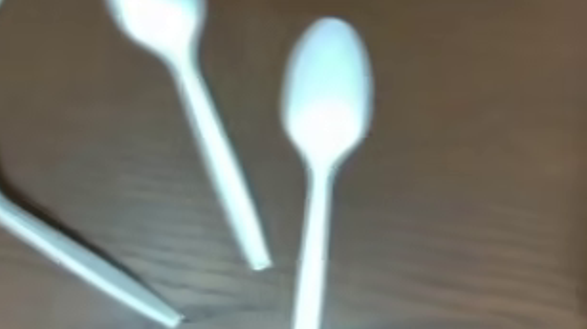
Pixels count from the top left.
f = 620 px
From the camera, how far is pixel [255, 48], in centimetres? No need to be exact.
About 27 cm from the camera.

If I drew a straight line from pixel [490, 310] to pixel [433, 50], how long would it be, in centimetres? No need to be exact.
Just about 13 cm.

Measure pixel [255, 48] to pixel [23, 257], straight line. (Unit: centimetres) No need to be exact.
Close to 14 cm.

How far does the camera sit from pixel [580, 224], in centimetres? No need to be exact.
Depth: 30 cm.

